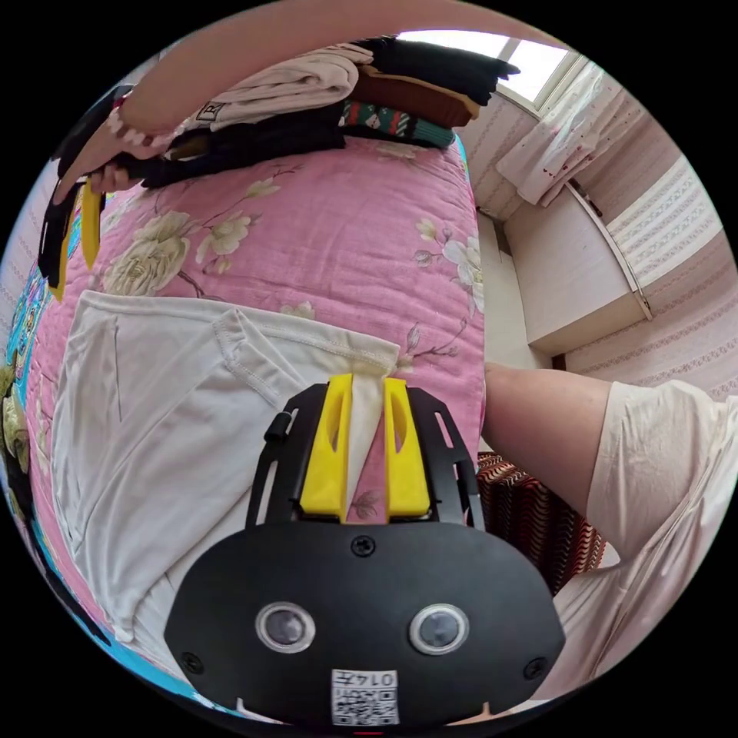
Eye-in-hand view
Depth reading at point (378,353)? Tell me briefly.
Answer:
In this image, the depth of point (378,353) is roughly 0.182 m.
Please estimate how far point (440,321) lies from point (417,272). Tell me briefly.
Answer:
Point (417,272) lies at a distance from point (440,321) of about 0.064 m.
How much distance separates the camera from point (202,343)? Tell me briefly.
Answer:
The camera is separated from point (202,343) by 0.160 m.
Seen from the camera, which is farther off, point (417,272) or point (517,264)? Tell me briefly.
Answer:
Of point (417,272) and point (517,264), the camera is farther from point (517,264).
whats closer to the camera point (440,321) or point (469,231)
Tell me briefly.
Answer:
Comparing point (440,321) and point (469,231), the smaller distance from the camera belongs to point (440,321).
